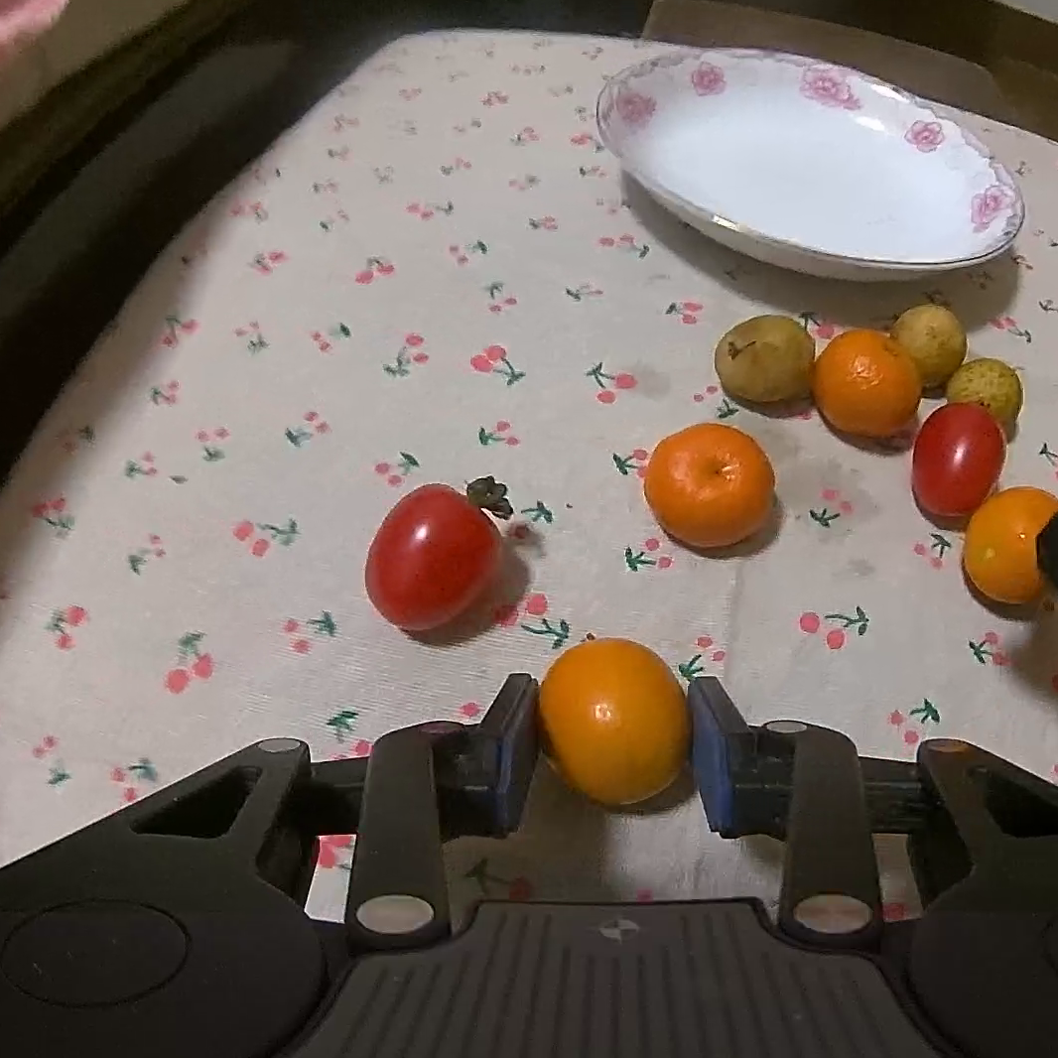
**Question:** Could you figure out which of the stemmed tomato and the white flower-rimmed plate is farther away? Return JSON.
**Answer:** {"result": "white flower-rimmed plate"}

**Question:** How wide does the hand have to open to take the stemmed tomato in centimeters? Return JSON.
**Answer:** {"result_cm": 3.2}

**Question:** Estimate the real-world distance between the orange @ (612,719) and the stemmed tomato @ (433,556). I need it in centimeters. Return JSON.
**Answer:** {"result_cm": 6.0}

